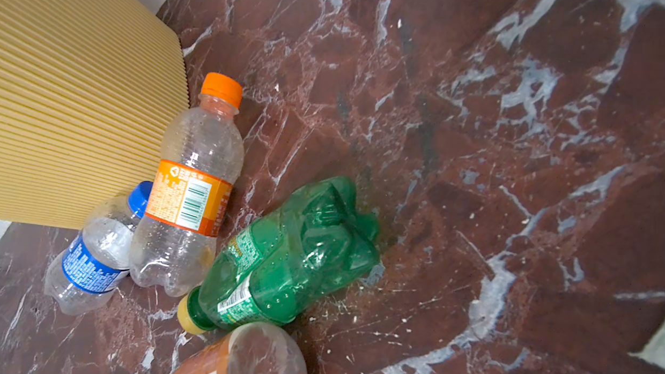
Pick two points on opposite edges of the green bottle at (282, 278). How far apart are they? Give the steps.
Real span ≈ 6.1 cm
Edges: (249, 225), (303, 310)
Span in the image = sqrt((303 - 249)^2 + (310 - 225)^2) = 101 px
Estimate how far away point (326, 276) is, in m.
0.189
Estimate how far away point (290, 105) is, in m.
0.280
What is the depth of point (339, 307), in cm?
22.4
